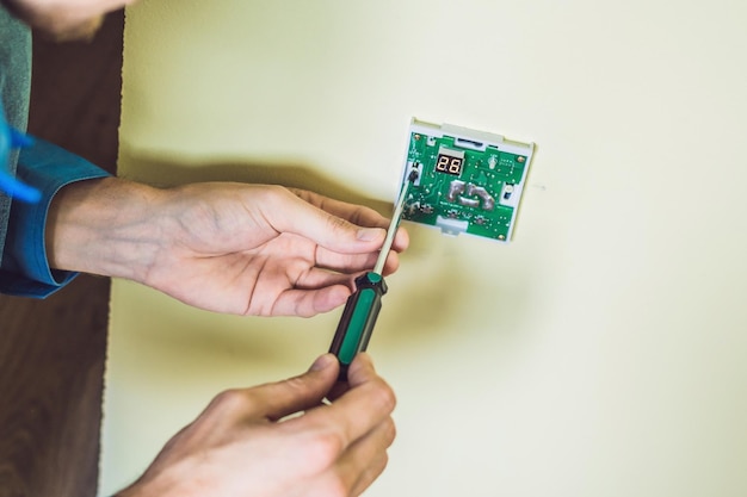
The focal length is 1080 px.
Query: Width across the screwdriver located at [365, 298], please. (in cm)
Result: Just about 1.9 centimetres.
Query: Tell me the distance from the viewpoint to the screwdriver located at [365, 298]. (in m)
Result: 0.732 metres, roughly.
